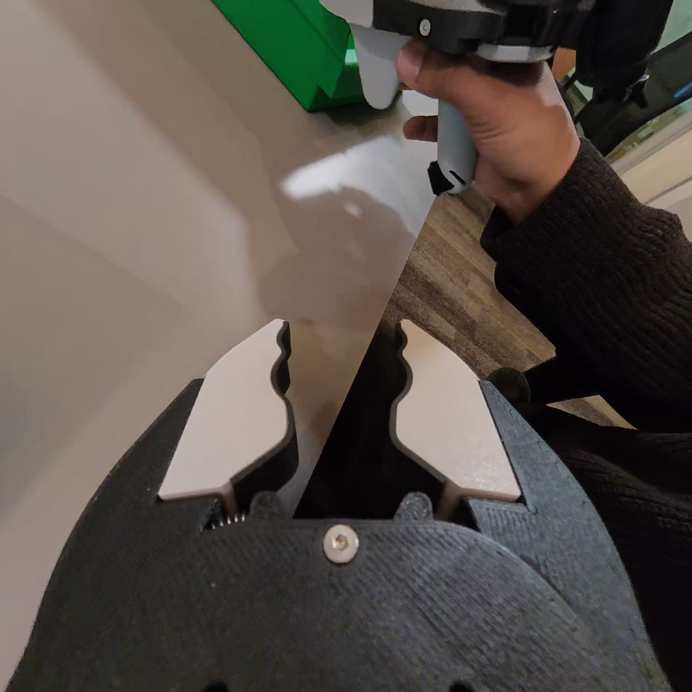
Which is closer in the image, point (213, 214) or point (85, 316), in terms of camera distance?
point (85, 316)

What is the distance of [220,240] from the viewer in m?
0.173

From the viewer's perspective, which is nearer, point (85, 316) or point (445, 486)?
point (445, 486)

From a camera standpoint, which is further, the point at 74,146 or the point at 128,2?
the point at 128,2

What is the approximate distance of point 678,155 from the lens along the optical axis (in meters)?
2.380

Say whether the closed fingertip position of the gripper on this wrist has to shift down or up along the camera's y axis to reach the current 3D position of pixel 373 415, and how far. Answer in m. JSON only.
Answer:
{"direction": "down", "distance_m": 0.054}

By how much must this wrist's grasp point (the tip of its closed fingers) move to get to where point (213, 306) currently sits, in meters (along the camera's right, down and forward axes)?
(-0.071, -0.012, 0.014)

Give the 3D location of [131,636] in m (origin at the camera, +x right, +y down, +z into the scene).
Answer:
(-0.030, 0.040, 0.041)

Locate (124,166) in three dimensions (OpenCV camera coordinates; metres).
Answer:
(-0.122, -0.099, 0.160)

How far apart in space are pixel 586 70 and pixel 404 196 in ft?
0.484

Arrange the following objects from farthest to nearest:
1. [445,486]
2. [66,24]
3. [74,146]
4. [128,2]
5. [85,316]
1. [128,2]
2. [66,24]
3. [74,146]
4. [85,316]
5. [445,486]

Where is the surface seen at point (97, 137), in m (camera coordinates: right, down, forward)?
(-0.136, -0.114, 0.158)

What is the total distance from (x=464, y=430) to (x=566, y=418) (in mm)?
271

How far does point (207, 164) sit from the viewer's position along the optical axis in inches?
7.34

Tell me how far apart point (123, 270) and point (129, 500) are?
126mm

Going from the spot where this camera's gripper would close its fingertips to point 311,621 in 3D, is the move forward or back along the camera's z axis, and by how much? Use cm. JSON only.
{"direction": "back", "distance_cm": 10.2}

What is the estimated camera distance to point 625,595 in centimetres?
4.7

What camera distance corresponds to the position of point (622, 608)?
4.5 cm

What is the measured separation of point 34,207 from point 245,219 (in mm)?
96

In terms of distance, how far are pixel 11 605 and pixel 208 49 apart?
33.4 cm

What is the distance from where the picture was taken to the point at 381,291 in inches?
8.77

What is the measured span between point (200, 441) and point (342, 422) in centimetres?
11.0

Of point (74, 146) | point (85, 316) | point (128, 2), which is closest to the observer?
point (85, 316)

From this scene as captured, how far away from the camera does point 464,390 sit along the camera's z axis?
86mm

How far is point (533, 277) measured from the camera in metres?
0.221

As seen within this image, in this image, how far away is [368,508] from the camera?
6.33 inches

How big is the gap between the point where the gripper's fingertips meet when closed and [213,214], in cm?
11.1
